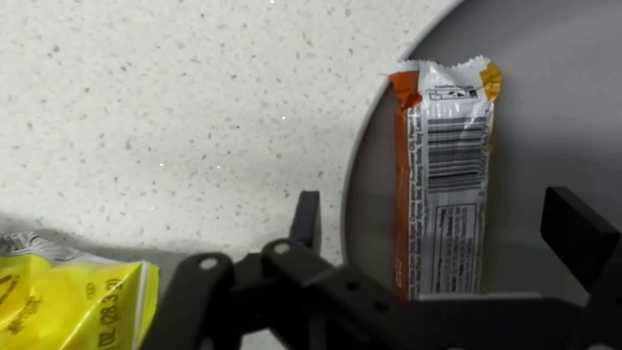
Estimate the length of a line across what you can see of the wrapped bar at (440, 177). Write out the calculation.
Actual size ≈ 4.0 cm
Endpoints: (394, 179), (487, 176)
Size in the image = √((487 - 394)² + (179 - 176)²) = 93 px
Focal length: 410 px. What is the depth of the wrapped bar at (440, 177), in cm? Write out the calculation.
Distance from the camera = focal length × actual size / size in the image = 410 × 4.0 / 93 = 17.6 cm
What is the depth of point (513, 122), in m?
0.192
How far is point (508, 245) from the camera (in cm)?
21.1
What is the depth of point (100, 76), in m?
0.194
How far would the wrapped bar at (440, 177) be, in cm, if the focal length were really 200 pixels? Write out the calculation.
Distance from the camera = focal length × actual size / size in the image = 200 × 4.0 / 93 = 8.6 cm
